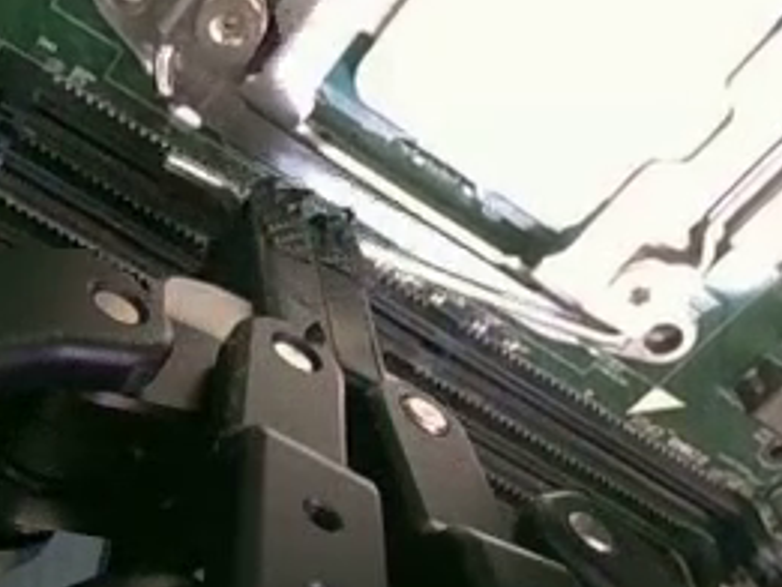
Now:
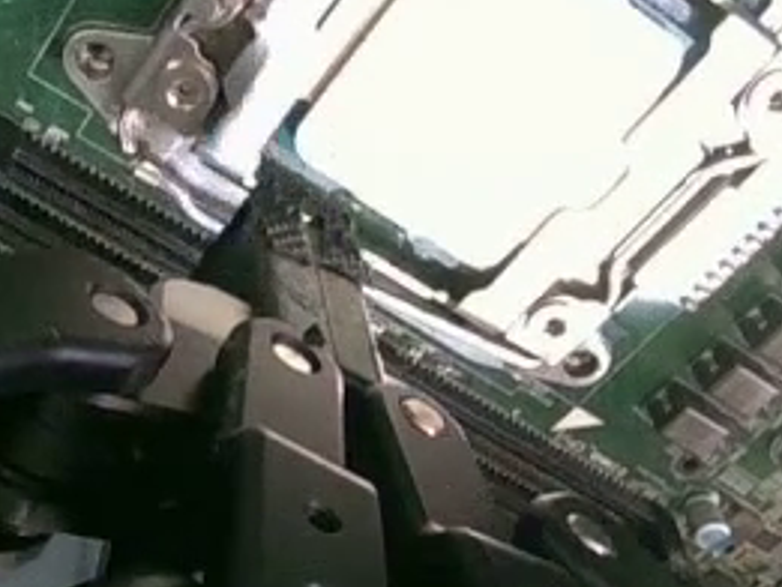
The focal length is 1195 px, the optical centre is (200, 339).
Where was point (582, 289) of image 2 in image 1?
[671, 253]
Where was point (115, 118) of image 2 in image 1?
[149, 57]
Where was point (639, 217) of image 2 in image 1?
[740, 171]
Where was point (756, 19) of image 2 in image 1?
out of view
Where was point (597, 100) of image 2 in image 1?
[701, 33]
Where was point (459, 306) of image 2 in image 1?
[533, 273]
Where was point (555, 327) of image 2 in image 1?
[639, 297]
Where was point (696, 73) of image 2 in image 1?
out of view
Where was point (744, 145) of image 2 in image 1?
out of view
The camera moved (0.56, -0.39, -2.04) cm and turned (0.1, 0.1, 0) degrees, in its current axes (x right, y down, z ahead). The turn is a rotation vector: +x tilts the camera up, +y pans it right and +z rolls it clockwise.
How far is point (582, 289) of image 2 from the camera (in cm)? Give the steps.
Match in image 1: (671, 253)
Lens distortion: small
Without the rotation = (671, 253) rotated by (-0.1, -0.1, 0) degrees = (669, 255)
Parallax in x = 669 - 582 = 87 px
Pixels from centre = 669 - 200 = 469 px
Depth = (focal length * move right - pixels from centre * move ahead) / parallax = (1195 * 0.56 - 469 * (-2.04)) / 87 = (669.2 - (-956.76)) / 87 = 1625.96 / 87 = 18.7 cm
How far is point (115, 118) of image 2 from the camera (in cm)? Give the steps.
Match in image 1: (149, 57)
Lens distortion: small
Without the rotation = (149, 57) rotated by (-0.1, -0.1, 0) degrees = (147, 59)
Parallax in y = 59 - 118 = -59 px
Pixels from centre = 59 - 339 = -280 px
Depth = (focal length * move down - pixels from centre * move ahead) / parallax = (1195 * (-0.39) - (-280) * (-2.04)) / (-59) = (-466.05 - 571.2) / (-59) = -1037.25 / (-59) = 17.6 cm
